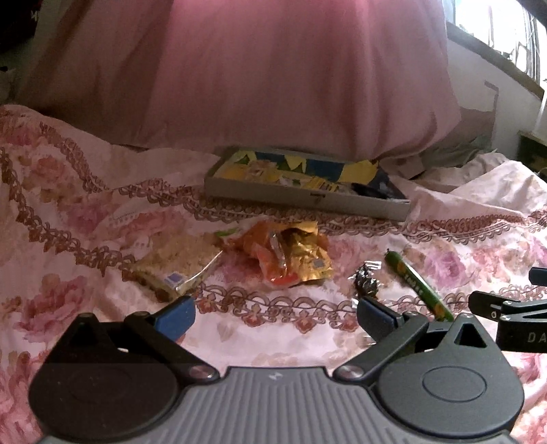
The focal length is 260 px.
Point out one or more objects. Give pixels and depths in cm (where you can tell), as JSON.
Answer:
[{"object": "shallow grey cardboard box", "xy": [259, 193], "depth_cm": 40.4}, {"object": "long green stick snack", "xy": [415, 285], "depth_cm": 28.6}, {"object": "floral bedspread", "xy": [68, 191], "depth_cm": 34.5}, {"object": "clear-wrapped crispy rice bar", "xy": [174, 263]}, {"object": "small dark foil candy", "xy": [367, 282], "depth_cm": 28.8}]

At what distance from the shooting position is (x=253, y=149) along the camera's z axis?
61.4cm

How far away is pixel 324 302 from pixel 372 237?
158mm

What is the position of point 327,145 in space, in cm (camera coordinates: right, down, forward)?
(13.3, -24.2, 63.1)

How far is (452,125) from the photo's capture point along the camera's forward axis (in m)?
0.53

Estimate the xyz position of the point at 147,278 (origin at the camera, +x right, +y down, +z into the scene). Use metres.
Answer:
(-0.141, 0.045, 0.248)

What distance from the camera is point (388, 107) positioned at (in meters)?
0.54

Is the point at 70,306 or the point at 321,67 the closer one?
the point at 70,306

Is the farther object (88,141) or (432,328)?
(88,141)

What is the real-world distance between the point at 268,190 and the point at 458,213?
36.6 cm

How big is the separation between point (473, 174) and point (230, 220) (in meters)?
0.69

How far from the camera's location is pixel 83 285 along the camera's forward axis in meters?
0.24

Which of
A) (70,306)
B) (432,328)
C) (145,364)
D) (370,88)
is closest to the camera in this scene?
(145,364)

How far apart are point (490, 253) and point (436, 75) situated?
47.9cm

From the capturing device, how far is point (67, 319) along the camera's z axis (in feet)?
0.63

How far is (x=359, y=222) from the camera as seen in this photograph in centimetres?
40.1

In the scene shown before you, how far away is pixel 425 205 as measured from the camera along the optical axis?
1.378 feet

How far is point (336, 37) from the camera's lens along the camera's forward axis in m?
0.48
